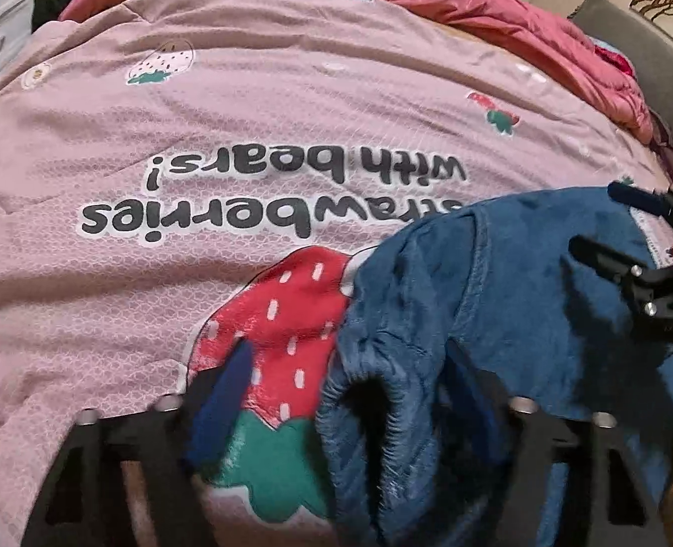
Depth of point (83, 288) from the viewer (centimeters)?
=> 10.1 centimeters
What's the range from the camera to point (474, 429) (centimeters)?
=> 7.5 centimeters
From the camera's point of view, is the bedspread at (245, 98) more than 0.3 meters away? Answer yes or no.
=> no
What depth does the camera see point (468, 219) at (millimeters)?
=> 146 millimeters
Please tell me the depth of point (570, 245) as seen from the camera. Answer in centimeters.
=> 14.4 centimeters
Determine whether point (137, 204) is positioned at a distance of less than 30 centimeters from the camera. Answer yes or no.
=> yes
